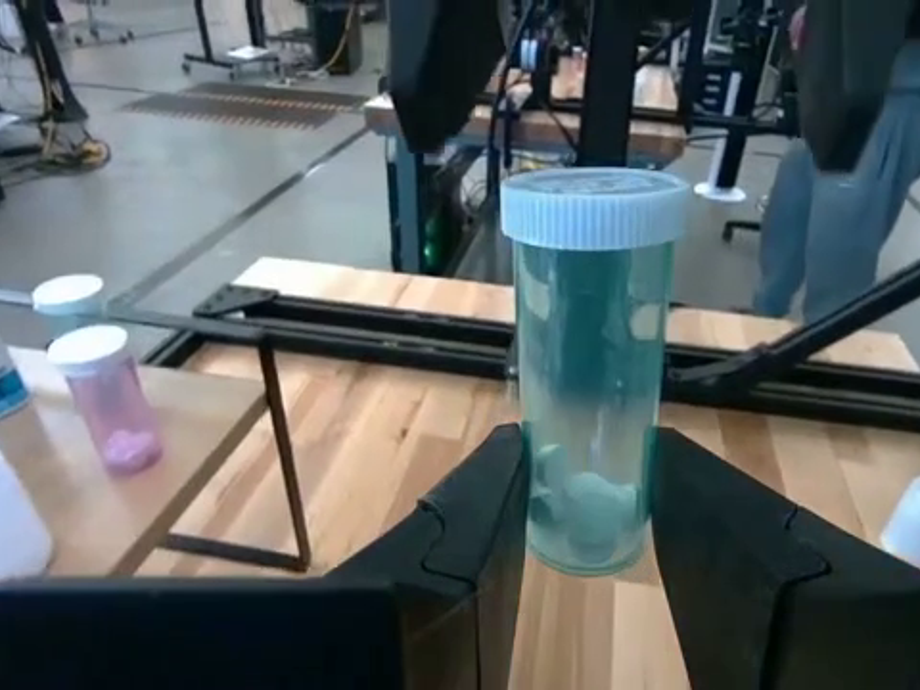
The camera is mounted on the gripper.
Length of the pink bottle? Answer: At full length, the pink bottle measures close to 2.6 in.
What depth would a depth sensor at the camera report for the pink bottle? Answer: The camera sees the pink bottle at a depth of 9.5 in.
